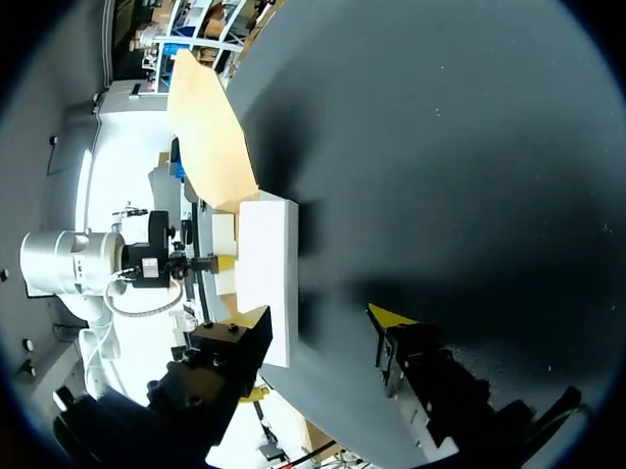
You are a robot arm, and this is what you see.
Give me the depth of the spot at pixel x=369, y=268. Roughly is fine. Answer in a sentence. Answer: Looking through the camera, the spot at pixel x=369, y=268 is about 5 inches away.
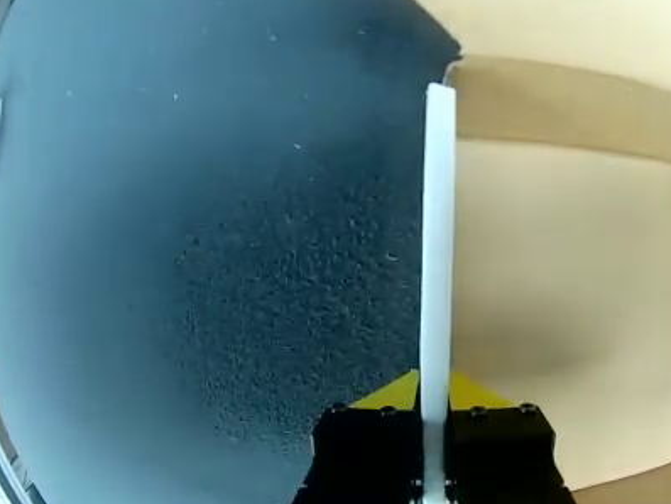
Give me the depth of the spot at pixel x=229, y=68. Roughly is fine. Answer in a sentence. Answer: Looking through the camera, the spot at pixel x=229, y=68 is about 5 inches away.
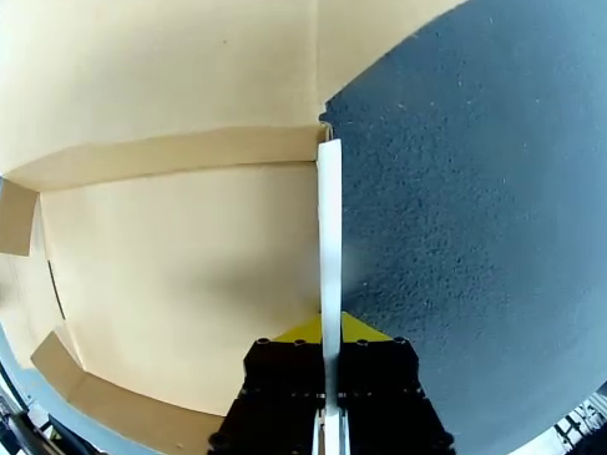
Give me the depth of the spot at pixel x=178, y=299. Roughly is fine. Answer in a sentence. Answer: Looking through the camera, the spot at pixel x=178, y=299 is about 5 inches away.
